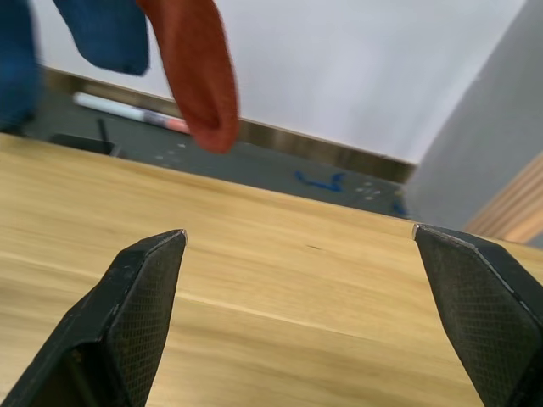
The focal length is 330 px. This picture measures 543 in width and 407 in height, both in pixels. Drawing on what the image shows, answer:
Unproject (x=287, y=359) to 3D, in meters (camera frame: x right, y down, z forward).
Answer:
(0.009, 0.096, 0.199)

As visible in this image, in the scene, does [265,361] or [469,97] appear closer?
[265,361]

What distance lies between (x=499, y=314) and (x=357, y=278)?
6.78 inches

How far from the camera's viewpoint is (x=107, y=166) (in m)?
0.283

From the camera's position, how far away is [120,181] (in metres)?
0.273

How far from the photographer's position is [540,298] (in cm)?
6.1

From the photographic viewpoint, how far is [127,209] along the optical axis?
0.256 m

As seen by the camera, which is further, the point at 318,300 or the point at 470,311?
the point at 318,300

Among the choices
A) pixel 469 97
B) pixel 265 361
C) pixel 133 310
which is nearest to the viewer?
pixel 133 310

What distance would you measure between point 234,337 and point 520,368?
16.9cm

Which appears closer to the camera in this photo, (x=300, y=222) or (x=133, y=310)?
(x=133, y=310)

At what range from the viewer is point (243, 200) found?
10.71 inches

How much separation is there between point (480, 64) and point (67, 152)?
3.148 ft

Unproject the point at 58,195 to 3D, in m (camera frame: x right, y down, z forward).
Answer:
(-0.169, -0.004, 0.259)

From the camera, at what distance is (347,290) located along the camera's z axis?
8.99 inches

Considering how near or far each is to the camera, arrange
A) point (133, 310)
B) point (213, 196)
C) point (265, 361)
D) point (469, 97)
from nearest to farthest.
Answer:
point (133, 310) → point (265, 361) → point (213, 196) → point (469, 97)

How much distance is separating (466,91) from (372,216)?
81.6cm

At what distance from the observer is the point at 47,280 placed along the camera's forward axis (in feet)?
0.707

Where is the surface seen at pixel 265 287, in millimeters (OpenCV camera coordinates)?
(-4, 59, 227)

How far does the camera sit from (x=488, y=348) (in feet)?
0.226

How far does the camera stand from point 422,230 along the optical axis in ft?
0.334

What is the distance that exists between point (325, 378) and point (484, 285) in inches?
5.98

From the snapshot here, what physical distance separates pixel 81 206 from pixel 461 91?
100.6cm
